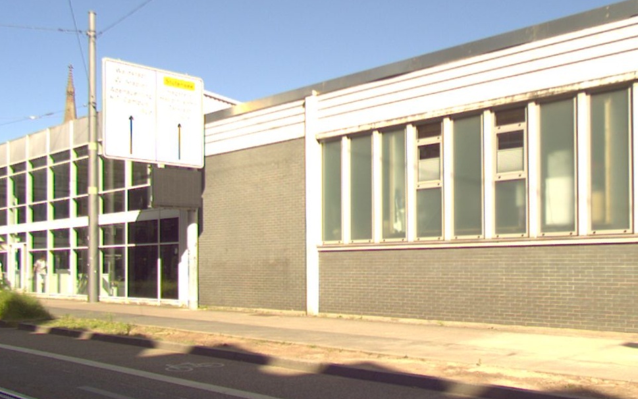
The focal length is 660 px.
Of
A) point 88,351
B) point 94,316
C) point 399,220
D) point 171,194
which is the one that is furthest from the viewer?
point 171,194

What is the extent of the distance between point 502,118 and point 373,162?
3429 millimetres

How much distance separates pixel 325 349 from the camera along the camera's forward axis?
1106cm

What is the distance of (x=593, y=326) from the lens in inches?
456

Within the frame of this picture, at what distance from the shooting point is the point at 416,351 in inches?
414

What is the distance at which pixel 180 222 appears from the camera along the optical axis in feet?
71.0

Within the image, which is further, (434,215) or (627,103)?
(434,215)

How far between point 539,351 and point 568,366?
5.30 ft

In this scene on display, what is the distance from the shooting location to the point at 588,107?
12.1 m

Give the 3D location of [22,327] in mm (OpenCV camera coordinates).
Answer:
(-7828, 3337, 17903)

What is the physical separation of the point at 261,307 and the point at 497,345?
8.90m

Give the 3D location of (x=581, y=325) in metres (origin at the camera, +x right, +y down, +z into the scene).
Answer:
(4.87, 2.27, 11.75)

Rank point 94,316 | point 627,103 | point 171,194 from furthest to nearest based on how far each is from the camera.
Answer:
point 171,194
point 94,316
point 627,103

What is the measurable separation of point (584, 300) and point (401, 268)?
439 centimetres

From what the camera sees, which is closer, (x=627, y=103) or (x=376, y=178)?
(x=627, y=103)

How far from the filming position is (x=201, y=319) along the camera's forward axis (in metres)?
18.3

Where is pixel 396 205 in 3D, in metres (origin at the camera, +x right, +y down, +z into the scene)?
(1.82, 0.13, 15.31)

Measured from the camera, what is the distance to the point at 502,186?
13.3 m

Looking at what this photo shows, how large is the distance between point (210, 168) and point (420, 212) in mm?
8196

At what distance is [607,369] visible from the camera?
835cm

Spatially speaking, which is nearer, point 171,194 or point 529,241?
point 529,241

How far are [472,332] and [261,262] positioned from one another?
7383 millimetres

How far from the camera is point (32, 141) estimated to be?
30286 mm
